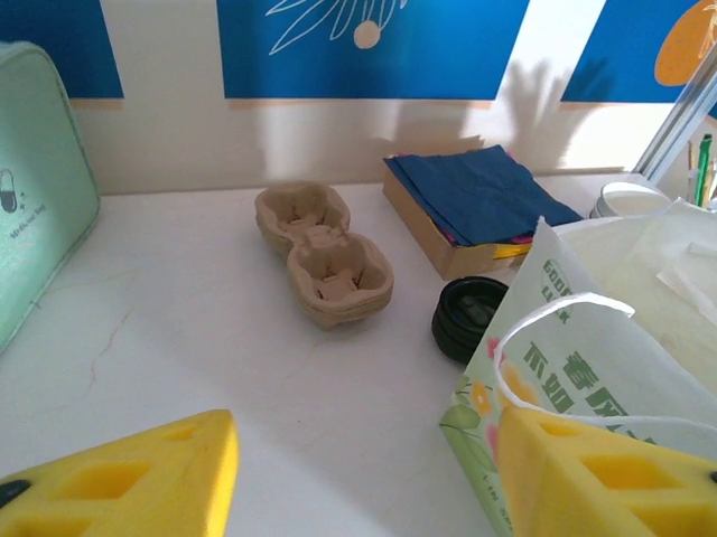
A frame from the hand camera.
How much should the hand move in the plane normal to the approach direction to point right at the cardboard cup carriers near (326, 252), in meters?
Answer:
Left: 0.041 m, then down: 0.129 m.
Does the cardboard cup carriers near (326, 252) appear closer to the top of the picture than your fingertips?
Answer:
Yes.
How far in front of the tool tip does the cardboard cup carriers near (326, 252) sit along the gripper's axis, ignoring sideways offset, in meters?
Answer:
0.389 m.
